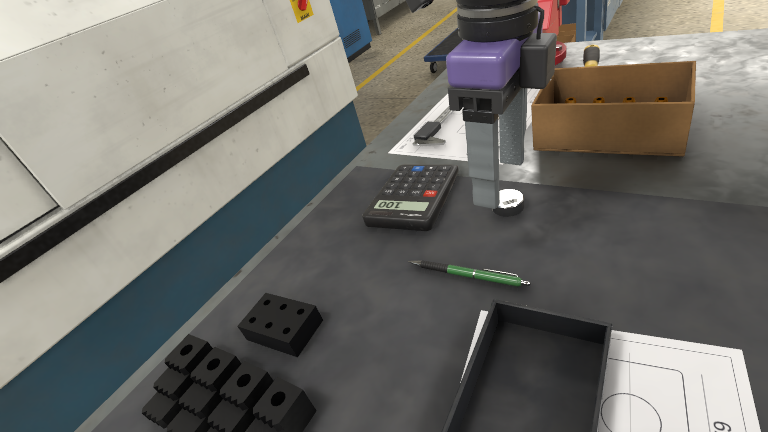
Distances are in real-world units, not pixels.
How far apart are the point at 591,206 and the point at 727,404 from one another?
0.25 meters

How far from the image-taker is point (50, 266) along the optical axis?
3.969 feet

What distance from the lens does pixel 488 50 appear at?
0.32 meters

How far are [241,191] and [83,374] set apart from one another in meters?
0.80

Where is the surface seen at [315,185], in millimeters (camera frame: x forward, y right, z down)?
(2104, -336, -150)

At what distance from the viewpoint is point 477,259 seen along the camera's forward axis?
0.49m

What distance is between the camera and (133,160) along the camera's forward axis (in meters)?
1.36

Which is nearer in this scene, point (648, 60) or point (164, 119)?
point (648, 60)

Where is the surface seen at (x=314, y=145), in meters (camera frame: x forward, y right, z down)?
(2.058, -0.334, -0.339)

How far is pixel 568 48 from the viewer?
3.063 feet

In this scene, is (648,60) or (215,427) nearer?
(215,427)

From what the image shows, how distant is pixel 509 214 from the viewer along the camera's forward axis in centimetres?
53.6

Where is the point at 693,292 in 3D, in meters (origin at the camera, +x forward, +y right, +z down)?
(0.394, 0.284, 0.070)

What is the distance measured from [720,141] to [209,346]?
0.67 m

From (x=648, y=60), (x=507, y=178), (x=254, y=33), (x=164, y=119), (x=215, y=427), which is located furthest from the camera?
(x=254, y=33)

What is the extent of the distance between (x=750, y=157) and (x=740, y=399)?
344 mm

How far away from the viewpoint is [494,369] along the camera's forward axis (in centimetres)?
37.8

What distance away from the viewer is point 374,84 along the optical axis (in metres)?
3.80

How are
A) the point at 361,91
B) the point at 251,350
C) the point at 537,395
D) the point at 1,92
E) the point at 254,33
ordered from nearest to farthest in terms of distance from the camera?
the point at 537,395 < the point at 251,350 < the point at 1,92 < the point at 254,33 < the point at 361,91

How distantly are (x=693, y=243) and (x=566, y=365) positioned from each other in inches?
7.97

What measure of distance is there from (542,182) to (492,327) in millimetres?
264

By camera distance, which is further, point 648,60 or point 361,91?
point 361,91

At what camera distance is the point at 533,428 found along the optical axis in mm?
331
